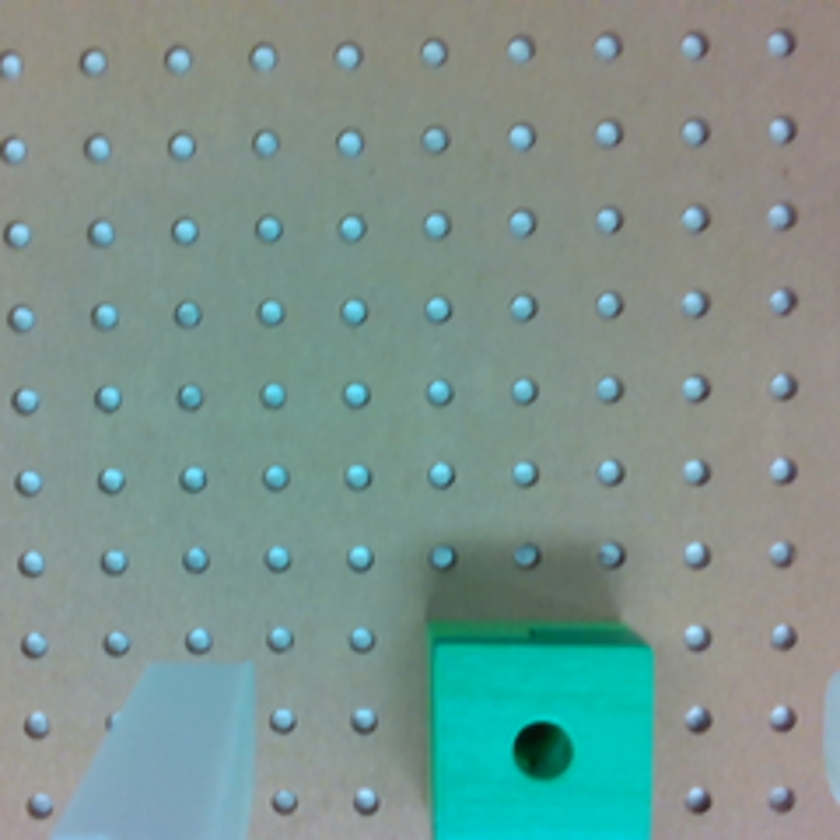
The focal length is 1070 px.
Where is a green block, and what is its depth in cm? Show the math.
Position in the image: (540, 708)
Edges: (432, 731), (652, 731)
Size in the image = 652 − 432 = 220 px
Actual size ≈ 6.0 cm
Depth = focal length × actual size ÷ size in the image = 1070 × 6.0 ÷ 220 = 29.2 cm
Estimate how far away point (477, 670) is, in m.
0.296
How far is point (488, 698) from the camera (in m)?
0.297
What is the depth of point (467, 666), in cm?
29.6
